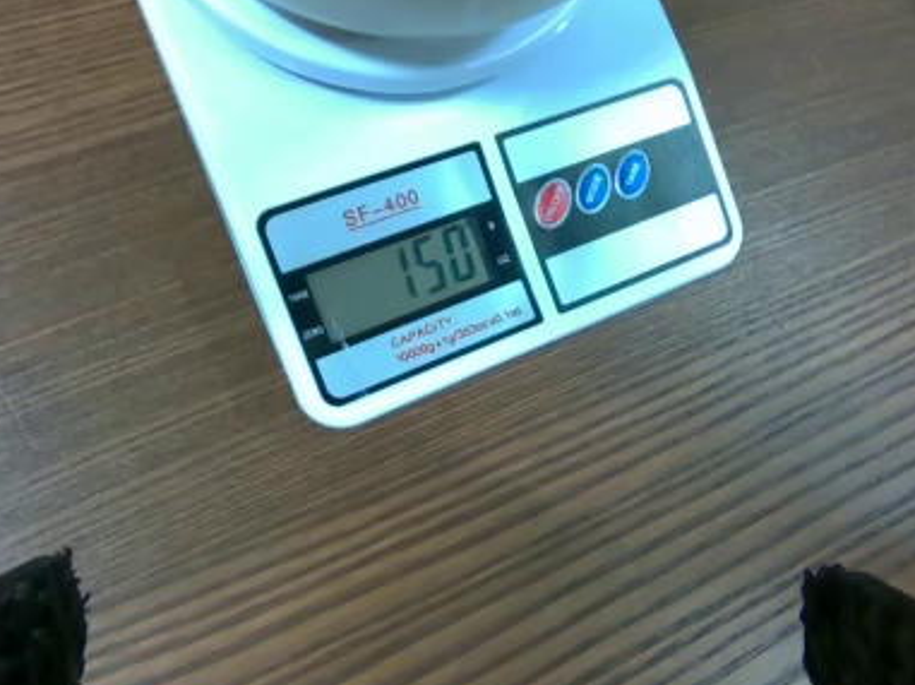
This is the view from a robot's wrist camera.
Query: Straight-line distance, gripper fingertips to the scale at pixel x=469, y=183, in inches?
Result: 5.8 inches
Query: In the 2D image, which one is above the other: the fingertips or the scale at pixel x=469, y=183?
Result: the scale at pixel x=469, y=183
